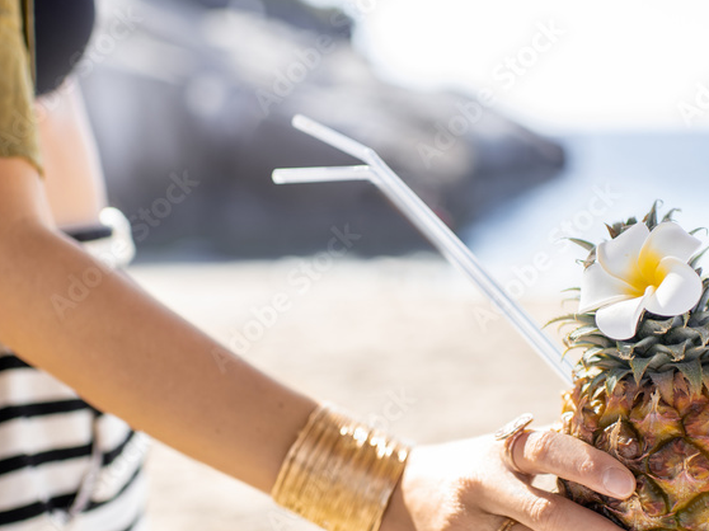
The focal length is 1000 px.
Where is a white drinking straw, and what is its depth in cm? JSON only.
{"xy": [423, 225], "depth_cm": 53.8}
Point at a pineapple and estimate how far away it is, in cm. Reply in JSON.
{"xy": [691, 435], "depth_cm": 46.5}
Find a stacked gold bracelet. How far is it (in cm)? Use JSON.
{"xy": [341, 475], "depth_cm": 51.3}
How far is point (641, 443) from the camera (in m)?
0.47
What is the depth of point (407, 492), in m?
0.51
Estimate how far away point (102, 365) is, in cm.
49.7
